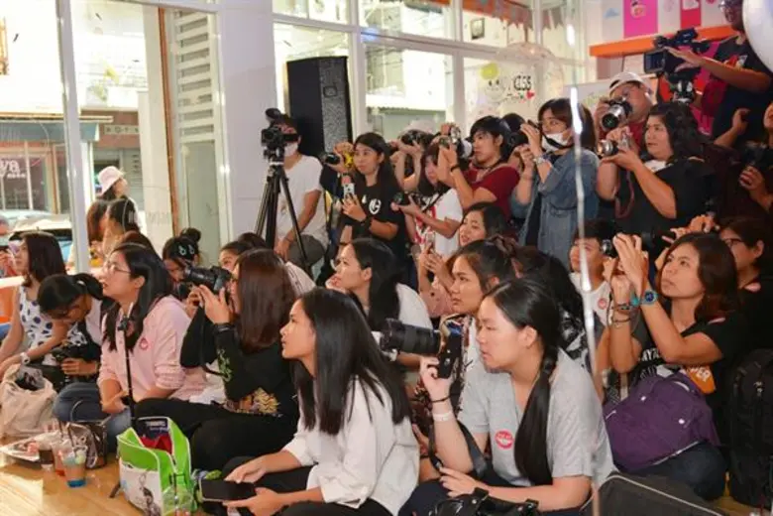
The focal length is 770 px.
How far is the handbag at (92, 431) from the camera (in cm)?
320.0
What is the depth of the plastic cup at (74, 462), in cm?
302.0
